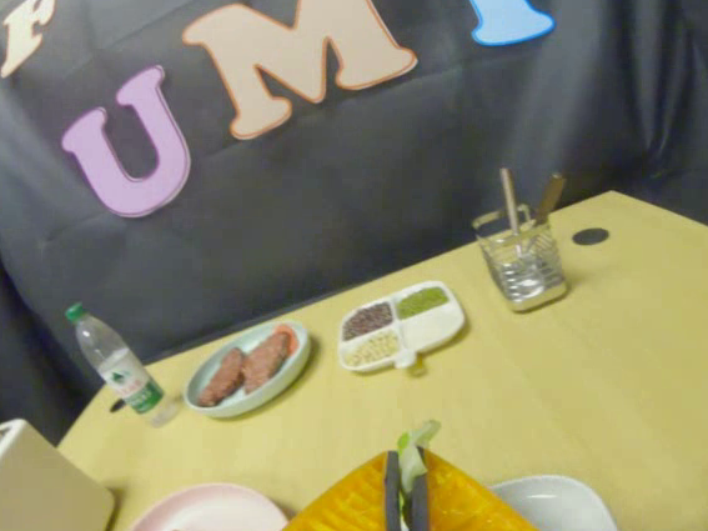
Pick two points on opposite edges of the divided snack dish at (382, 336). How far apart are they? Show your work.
True span ≈ 16.7 cm
Opposite edges: (338, 353), (460, 306)
Span in pixels = √((460 - 338)² + (353 - 306)²) = 131 px
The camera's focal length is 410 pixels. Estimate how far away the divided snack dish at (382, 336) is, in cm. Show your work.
Distance = focal length × true span / span in pixels = 410 × 16.7 / 131 = 52.3 cm
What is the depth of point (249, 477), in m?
0.352
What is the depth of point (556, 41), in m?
0.610
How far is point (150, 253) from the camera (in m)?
0.747
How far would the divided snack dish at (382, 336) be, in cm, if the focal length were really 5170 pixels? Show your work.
Distance = focal length × true span / span in pixels = 5170 × 16.7 / 131 = 659.1 cm
